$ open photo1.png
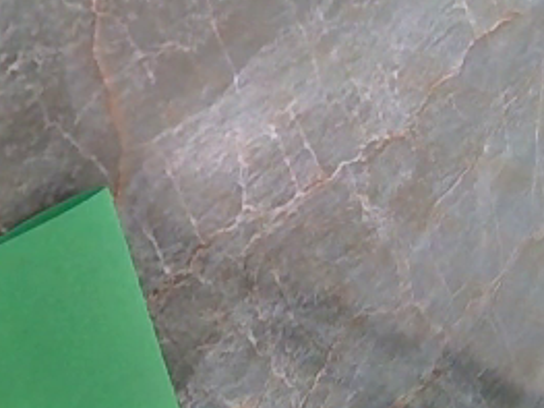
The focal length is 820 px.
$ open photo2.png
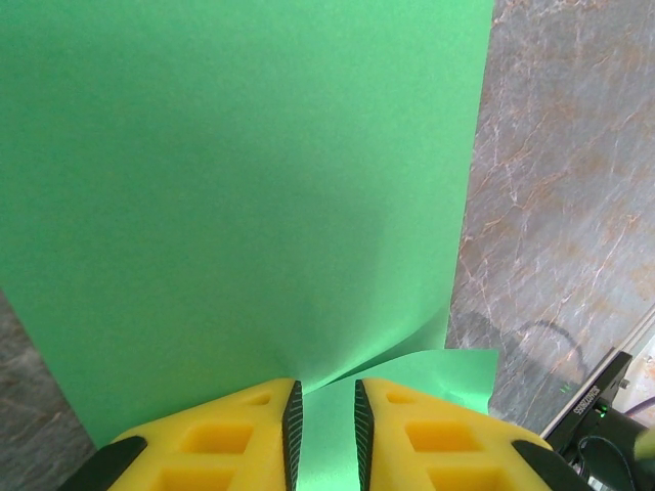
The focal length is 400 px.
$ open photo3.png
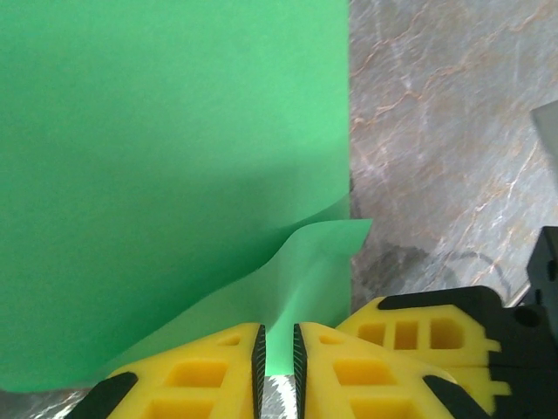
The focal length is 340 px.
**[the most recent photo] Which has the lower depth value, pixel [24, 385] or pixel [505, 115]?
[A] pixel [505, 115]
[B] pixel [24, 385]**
B

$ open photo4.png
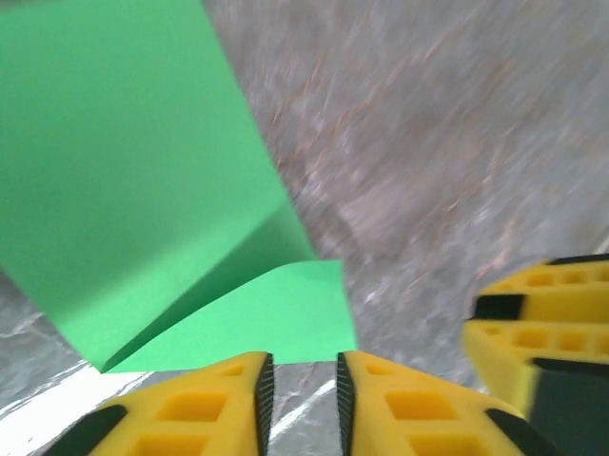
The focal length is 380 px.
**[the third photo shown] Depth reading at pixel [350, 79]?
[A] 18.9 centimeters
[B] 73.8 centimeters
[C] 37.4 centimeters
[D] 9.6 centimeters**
D

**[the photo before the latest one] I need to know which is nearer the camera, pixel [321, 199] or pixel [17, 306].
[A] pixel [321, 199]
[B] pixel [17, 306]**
B

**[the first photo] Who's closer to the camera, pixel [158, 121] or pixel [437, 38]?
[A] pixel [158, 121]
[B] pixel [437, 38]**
A

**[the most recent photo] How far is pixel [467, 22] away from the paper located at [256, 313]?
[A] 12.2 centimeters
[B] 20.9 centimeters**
B

